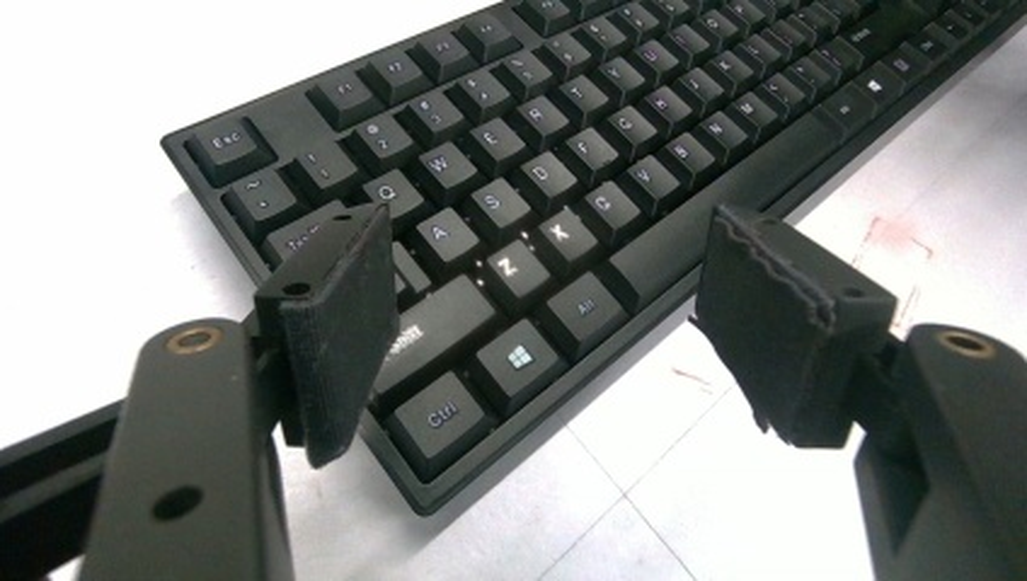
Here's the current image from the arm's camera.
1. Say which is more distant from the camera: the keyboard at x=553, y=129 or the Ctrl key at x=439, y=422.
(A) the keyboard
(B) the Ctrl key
(A)
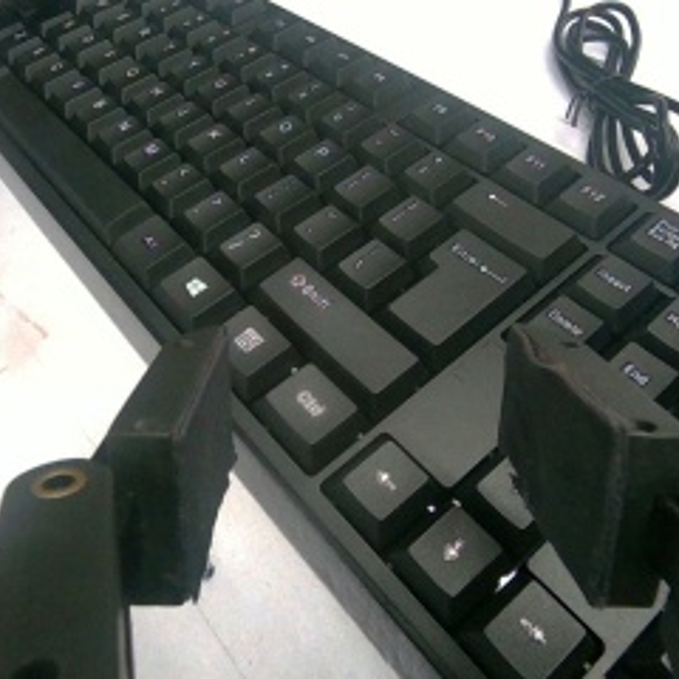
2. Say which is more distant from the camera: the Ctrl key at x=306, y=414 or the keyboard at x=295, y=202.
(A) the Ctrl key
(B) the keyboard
(B)
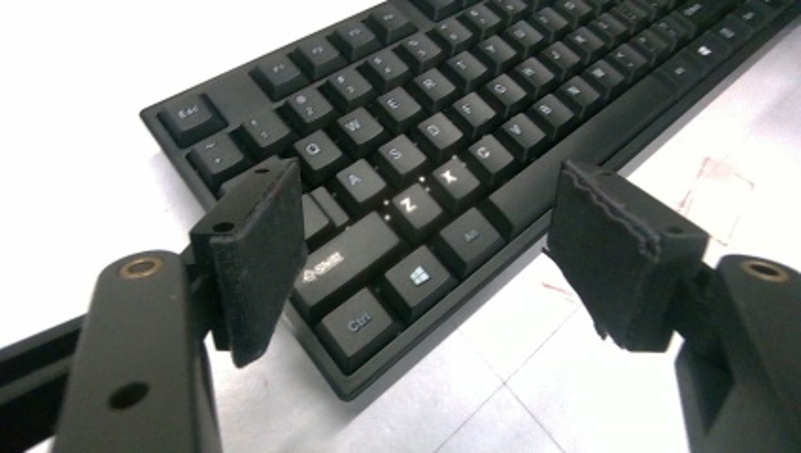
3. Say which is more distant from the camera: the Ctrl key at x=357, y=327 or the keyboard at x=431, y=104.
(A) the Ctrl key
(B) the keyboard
(B)
